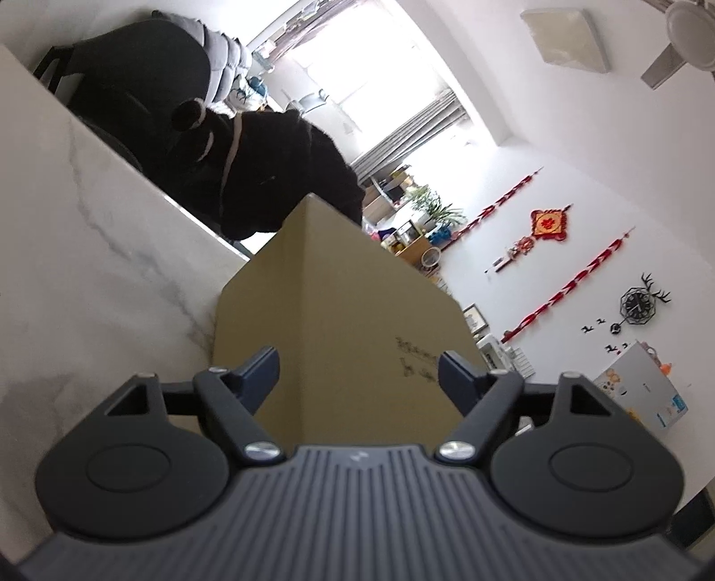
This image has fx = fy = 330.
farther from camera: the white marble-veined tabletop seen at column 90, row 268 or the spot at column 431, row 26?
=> the spot at column 431, row 26
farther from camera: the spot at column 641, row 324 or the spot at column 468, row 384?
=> the spot at column 641, row 324
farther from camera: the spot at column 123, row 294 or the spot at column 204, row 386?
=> the spot at column 123, row 294
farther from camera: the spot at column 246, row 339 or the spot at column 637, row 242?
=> the spot at column 637, row 242
